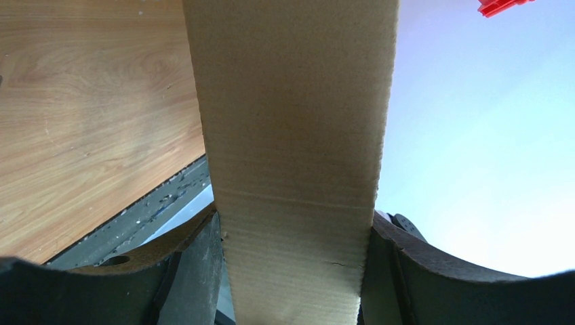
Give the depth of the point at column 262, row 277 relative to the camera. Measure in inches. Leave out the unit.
4.8
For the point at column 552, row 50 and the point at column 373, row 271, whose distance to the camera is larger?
point at column 552, row 50
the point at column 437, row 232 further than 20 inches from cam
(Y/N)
Y.
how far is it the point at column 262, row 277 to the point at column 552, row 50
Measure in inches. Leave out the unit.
31.6
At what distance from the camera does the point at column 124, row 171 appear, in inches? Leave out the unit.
9.6
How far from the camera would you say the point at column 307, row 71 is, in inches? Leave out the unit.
3.0
